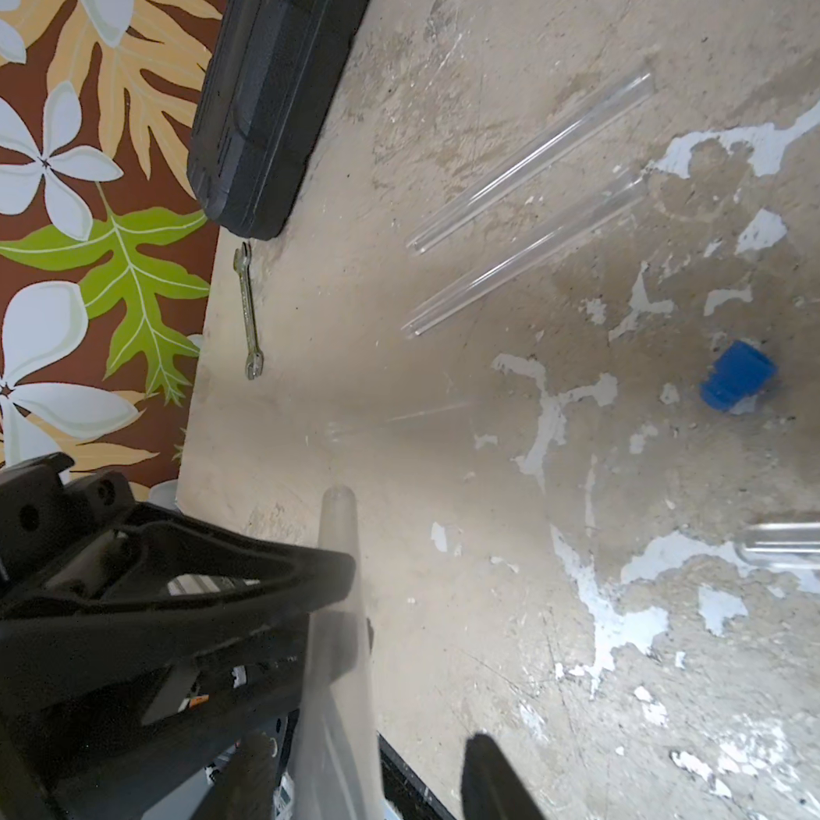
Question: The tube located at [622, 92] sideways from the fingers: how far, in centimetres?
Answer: right: 11.5 cm

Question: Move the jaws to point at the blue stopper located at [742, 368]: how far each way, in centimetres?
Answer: right: 13.0 cm, then up: 3.5 cm

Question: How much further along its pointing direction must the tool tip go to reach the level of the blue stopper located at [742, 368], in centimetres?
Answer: 11.4 cm

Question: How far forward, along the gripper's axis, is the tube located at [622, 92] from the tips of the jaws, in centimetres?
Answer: 22.0 cm

